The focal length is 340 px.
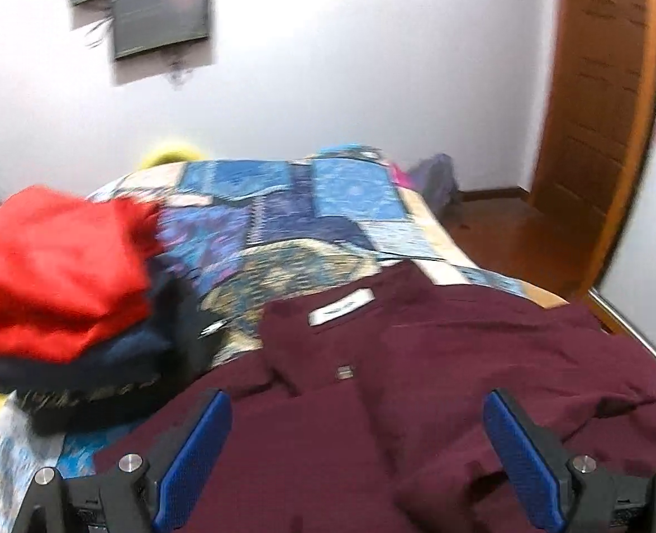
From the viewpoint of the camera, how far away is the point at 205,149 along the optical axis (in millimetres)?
1320

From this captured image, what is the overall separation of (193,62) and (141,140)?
1.211ft

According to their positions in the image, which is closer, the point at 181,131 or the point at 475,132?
the point at 181,131

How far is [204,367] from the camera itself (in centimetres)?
33.9

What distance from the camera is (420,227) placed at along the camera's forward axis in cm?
69.3

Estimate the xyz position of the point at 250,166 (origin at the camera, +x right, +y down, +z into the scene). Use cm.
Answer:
(-17.8, -22.8, 74.8)

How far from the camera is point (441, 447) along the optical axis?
0.19 m

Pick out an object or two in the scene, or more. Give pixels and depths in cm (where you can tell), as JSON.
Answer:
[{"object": "wooden door", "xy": [601, 107], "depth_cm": 126.9}, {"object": "maroon shirt", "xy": [413, 387]}, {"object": "patchwork blue bedcover", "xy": [302, 206], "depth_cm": 67.2}]

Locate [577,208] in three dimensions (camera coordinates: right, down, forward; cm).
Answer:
(144.3, -38.5, 161.6)

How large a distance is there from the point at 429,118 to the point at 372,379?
163.4cm

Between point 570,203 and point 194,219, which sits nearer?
point 194,219

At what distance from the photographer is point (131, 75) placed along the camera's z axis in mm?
1021

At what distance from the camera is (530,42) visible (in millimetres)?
1458

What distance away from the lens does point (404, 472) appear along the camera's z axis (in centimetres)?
19.0

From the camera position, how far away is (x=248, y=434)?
0.26 metres

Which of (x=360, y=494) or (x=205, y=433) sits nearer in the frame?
(x=205, y=433)

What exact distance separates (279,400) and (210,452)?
0.21m

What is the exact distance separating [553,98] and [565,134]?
0.796 feet
